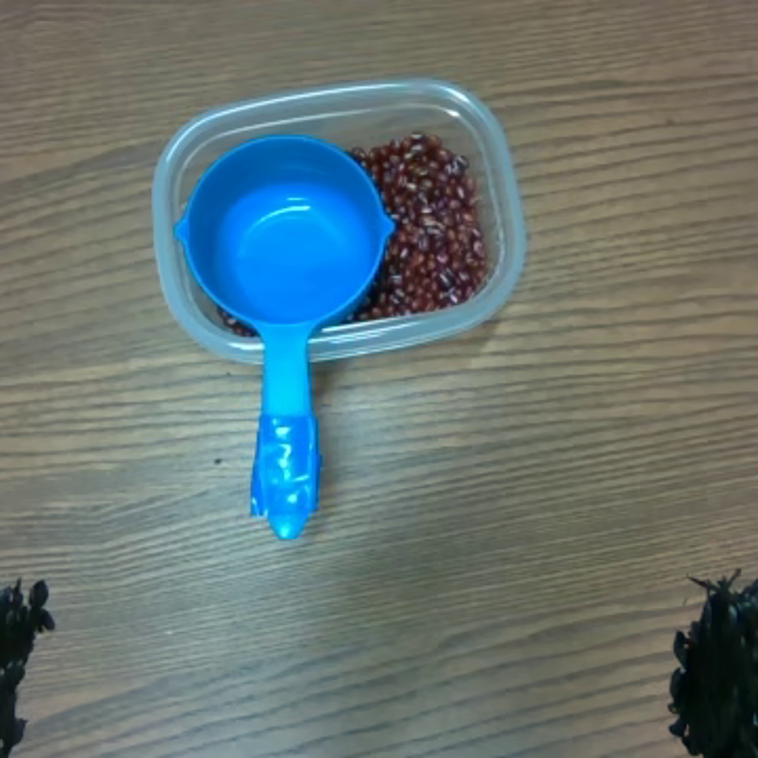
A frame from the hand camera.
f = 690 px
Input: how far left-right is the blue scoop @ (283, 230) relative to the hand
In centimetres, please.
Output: left by 4.2 cm
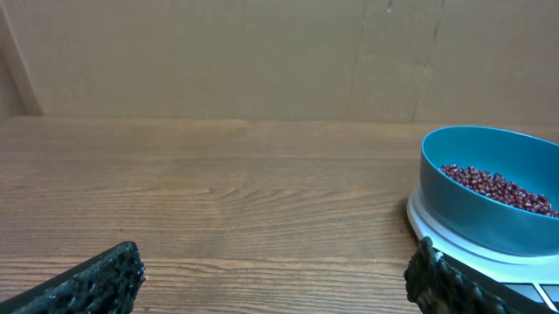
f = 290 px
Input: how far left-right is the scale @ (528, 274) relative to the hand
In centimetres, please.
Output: right by 22.7 cm
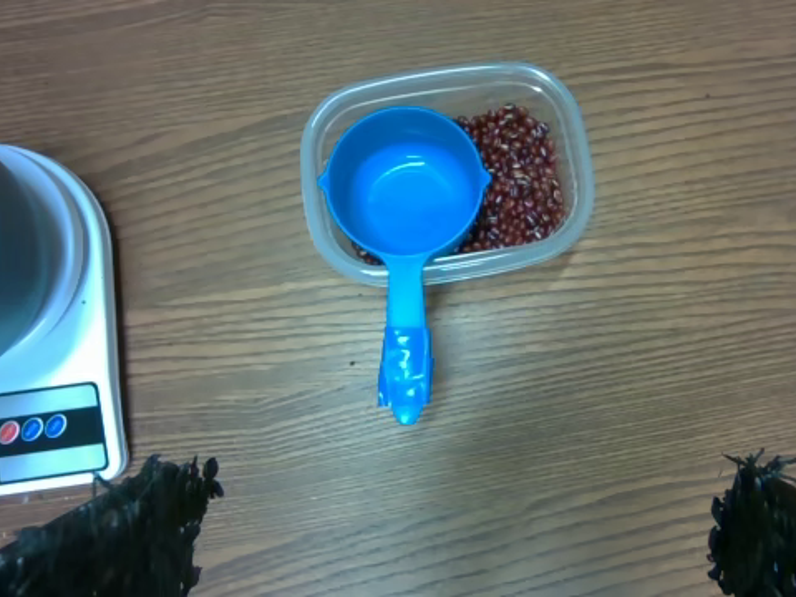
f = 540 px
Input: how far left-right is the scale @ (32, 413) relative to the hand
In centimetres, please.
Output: left by 27.0 cm
